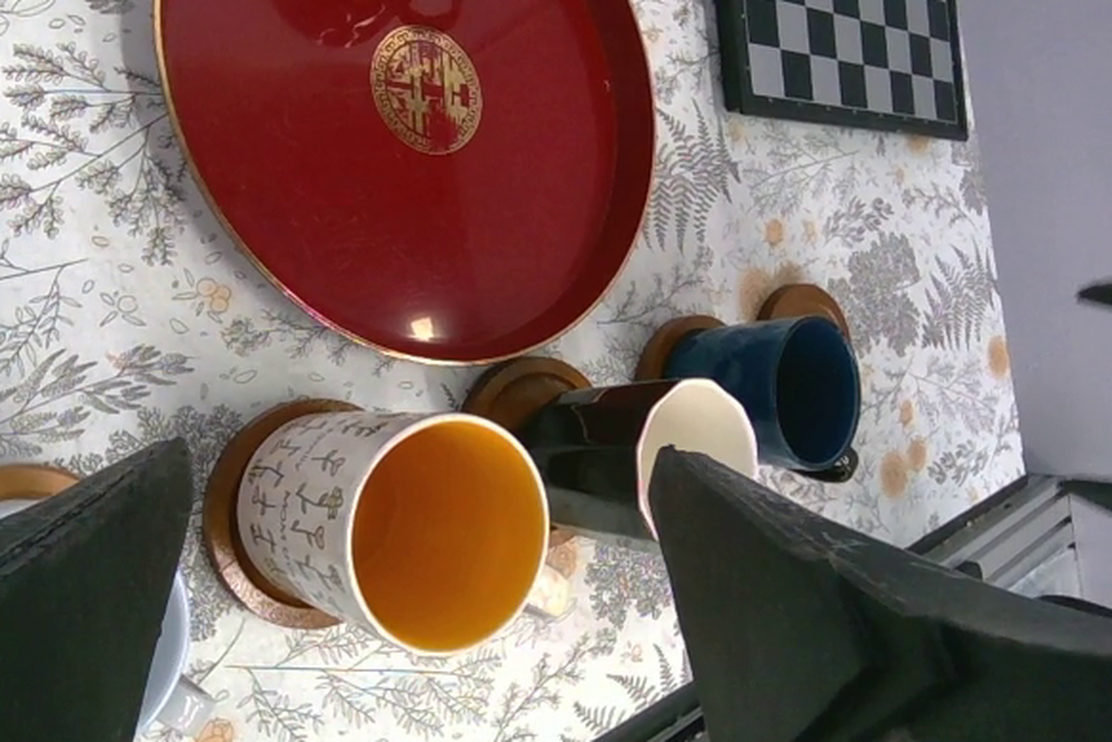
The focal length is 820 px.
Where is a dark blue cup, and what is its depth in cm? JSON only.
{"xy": [782, 363], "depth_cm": 51.1}
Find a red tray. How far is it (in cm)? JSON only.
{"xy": [416, 111], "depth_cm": 44.0}
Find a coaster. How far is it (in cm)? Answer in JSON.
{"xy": [18, 481], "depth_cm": 33.0}
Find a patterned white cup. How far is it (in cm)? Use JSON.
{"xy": [393, 506], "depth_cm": 38.5}
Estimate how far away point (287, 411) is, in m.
0.393
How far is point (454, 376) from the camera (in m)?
0.451
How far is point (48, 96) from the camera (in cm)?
34.8
